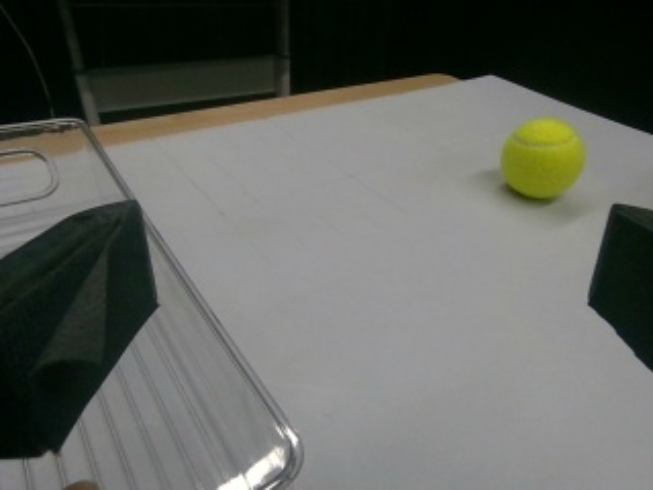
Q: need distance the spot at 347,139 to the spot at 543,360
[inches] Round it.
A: 12 in
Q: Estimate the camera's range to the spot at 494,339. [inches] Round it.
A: 10 in
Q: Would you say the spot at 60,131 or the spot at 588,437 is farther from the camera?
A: The spot at 60,131
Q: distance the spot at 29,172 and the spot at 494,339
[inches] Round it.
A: 14 in
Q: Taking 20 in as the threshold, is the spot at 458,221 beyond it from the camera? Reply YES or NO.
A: NO
